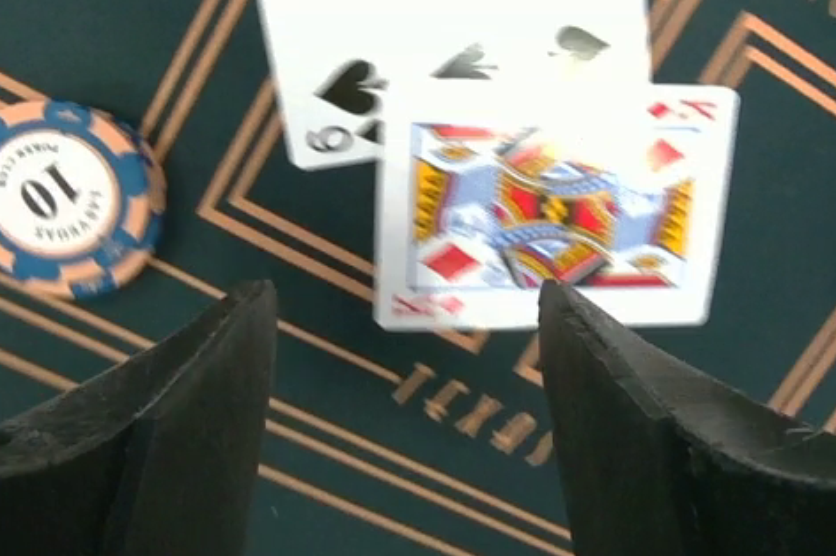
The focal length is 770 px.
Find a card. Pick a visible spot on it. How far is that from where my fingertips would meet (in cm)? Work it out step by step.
Where the fingertips would meet: pixel (402, 341), depth ≈ 14.8 cm
Card: pixel (510, 213), depth ≈ 19.2 cm
Ahead = object depth − fingertip depth = 19.2 − 14.8 = 4.4 cm
Right of the fingertips ≈ 2.6 cm
Down from the fingertips ≈ -2.4 cm
Total distance = √(ahead² + right² + down²) = √(4.4² + 2.6² + (-2.4)²) = 5.6 cm
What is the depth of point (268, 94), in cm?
17.9
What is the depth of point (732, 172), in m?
0.20
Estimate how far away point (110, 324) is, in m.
0.19
